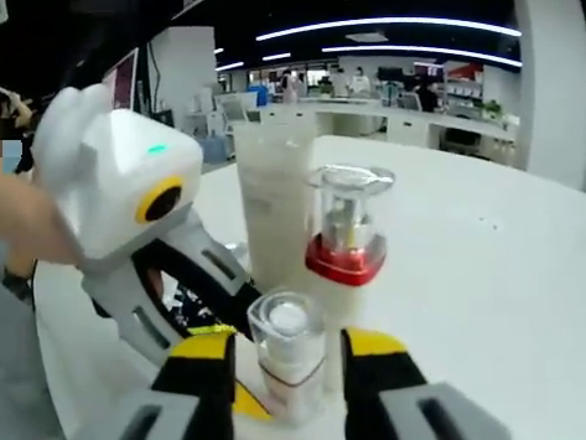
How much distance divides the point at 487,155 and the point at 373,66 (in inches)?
131.18

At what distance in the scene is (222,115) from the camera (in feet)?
11.335

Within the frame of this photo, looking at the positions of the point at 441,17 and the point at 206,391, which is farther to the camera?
the point at 441,17

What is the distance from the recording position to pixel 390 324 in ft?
0.751

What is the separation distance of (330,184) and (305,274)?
50 millimetres

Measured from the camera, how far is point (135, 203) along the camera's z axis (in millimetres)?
88

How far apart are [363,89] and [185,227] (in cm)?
525.5

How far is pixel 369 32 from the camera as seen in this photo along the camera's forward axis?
433.4cm

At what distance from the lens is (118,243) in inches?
3.76

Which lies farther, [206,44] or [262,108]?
[206,44]

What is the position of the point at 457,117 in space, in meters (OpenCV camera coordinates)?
(2.151, -1.326, 2.692)

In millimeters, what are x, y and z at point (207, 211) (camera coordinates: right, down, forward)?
(-164, -16, 480)

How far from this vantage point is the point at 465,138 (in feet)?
8.103

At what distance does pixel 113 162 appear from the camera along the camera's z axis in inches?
3.08

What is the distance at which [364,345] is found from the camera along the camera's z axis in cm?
8.5

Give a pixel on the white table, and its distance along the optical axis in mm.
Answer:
(489, 279), 259 mm

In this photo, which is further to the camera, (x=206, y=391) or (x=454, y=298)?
(x=454, y=298)

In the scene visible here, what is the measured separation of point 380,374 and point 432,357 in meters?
0.173
